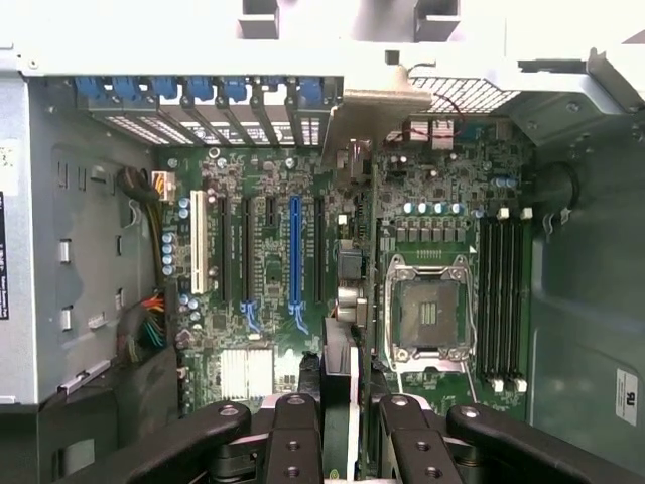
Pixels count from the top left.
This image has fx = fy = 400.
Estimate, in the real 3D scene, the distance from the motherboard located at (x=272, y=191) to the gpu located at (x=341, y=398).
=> About 24.2 centimeters, straight-line.
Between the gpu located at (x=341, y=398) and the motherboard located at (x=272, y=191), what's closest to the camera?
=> The gpu is nearer.
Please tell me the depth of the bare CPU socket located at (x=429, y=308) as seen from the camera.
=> 34.5 centimeters or so.
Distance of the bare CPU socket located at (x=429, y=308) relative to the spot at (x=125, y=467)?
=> 30.0 centimeters or so.
